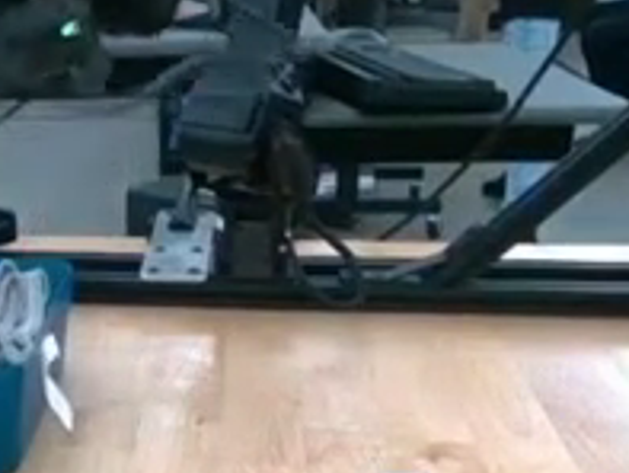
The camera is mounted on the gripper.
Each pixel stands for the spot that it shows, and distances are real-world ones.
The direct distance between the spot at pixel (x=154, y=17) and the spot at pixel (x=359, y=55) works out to 68 cm.
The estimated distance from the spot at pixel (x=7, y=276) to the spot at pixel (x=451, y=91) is 71 cm.
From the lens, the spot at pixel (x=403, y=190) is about 124 cm away.
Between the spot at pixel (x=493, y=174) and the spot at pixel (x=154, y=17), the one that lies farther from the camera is the spot at pixel (x=493, y=174).
